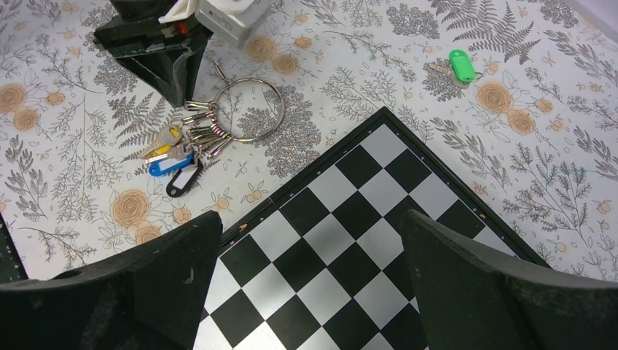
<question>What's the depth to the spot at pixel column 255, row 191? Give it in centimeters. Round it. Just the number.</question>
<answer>33</answer>
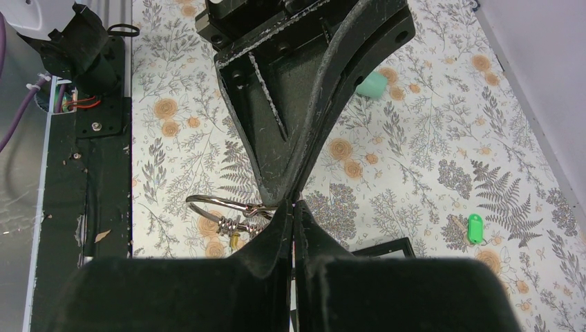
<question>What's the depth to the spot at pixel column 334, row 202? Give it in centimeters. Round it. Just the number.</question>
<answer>47</answer>
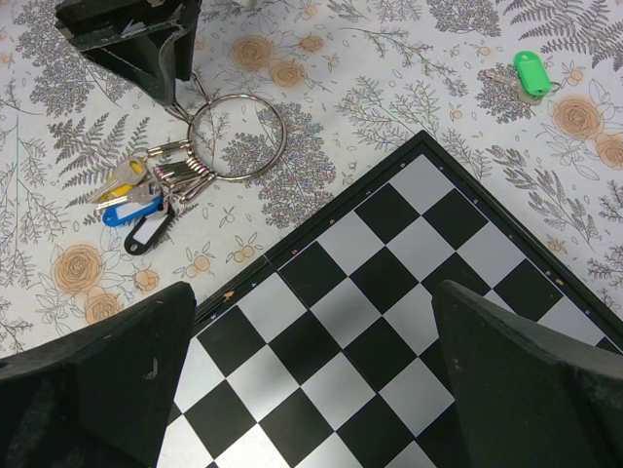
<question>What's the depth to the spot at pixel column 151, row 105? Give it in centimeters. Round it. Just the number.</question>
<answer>37</answer>
